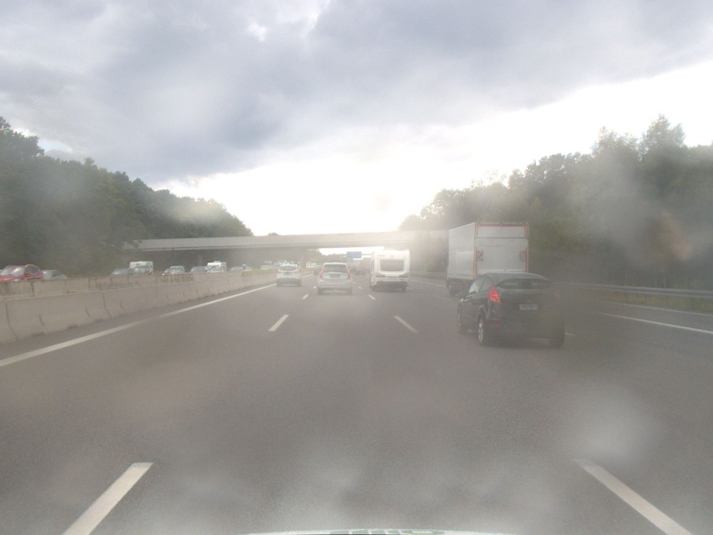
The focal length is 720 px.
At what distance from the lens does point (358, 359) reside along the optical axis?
12.5m

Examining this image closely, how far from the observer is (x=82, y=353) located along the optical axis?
41.8 ft

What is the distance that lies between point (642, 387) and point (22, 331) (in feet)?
38.0

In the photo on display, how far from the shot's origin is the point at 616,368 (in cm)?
1155

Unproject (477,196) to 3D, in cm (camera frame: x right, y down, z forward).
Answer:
(536, -300, 3207)

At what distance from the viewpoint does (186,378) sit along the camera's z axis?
396 inches

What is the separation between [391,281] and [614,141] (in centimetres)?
3720

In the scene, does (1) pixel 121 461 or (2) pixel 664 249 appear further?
(2) pixel 664 249

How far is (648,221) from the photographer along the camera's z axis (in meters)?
38.7

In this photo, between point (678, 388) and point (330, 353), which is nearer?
point (678, 388)

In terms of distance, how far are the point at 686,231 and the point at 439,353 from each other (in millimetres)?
30327

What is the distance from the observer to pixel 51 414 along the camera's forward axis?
7.59 meters

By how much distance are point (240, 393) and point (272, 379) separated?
1.21 metres

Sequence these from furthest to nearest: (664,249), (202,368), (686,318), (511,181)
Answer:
1. (664,249)
2. (511,181)
3. (686,318)
4. (202,368)

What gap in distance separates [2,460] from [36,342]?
370 inches

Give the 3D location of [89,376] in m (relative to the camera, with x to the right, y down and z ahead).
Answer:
(-3.83, 1.49, 10.29)

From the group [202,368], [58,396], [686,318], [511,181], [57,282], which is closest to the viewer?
[58,396]

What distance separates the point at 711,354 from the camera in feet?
44.8

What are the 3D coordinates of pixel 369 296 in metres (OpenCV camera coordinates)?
(0.71, 1.56, 41.02)

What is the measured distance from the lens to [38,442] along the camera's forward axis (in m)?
6.43

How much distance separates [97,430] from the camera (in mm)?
6943

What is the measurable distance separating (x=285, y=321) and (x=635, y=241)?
23.0 metres

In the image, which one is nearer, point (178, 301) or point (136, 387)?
point (136, 387)
